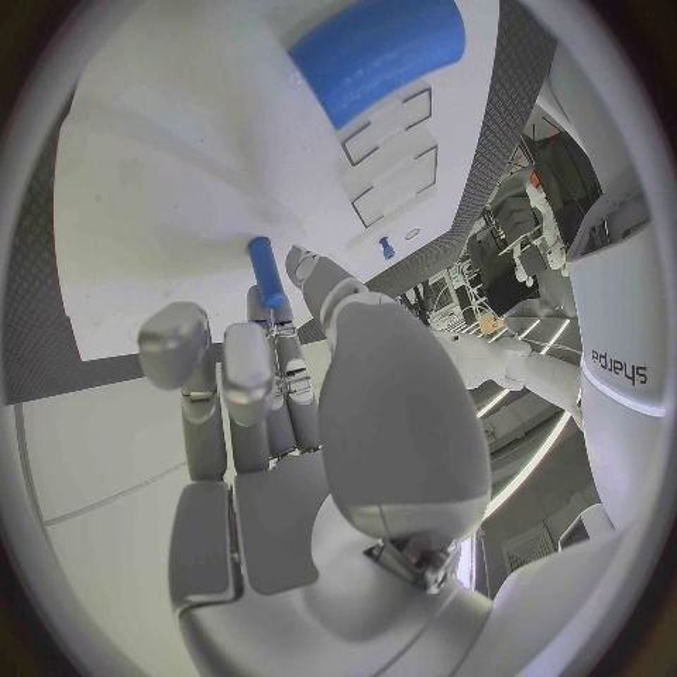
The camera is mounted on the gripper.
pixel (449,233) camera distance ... 305 millimetres.
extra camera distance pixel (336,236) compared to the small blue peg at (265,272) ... 61 millimetres.
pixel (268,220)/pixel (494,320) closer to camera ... Pixel (268,220).
